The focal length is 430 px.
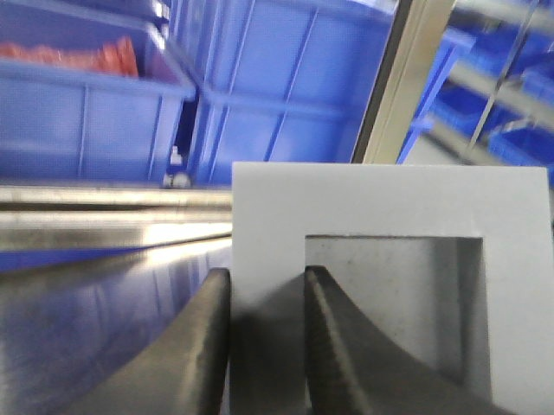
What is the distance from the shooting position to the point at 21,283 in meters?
0.529

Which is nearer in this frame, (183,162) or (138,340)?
(138,340)

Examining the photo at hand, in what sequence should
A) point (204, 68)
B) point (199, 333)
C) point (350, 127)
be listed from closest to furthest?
point (199, 333) < point (204, 68) < point (350, 127)

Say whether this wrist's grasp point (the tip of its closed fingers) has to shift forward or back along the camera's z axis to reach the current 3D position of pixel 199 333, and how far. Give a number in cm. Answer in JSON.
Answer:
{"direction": "back", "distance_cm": 3.8}

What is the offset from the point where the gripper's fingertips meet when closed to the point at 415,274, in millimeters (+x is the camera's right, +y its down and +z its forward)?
(44, -5, 5)

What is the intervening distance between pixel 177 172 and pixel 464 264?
2.106ft

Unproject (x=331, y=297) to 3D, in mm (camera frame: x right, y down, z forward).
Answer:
(15, 25, 98)

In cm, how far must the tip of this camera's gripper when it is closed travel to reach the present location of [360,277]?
2.7

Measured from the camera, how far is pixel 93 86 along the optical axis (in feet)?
1.869

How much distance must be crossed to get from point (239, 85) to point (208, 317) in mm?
596

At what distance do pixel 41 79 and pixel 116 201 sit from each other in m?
0.185

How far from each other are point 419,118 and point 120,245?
0.592 metres

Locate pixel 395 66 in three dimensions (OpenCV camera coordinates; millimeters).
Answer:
(187, -176, 621)

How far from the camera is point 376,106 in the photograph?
66.1 centimetres

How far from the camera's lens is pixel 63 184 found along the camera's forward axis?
0.581 m

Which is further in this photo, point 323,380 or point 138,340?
point 138,340

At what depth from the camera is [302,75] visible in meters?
0.683

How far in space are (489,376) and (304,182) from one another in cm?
7.1

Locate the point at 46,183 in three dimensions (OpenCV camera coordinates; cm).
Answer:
(-29.2, -0.5, 57.2)

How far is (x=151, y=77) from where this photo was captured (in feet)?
2.641

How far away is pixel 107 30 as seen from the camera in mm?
851

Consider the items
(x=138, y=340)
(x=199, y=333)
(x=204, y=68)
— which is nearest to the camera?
(x=199, y=333)

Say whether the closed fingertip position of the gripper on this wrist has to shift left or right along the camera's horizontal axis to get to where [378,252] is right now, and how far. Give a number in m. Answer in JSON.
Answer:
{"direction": "right", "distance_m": 0.033}

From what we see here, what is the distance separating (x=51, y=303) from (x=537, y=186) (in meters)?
0.529

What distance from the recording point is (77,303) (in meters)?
0.518

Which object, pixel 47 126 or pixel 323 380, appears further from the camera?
pixel 47 126

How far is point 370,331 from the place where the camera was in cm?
8.4
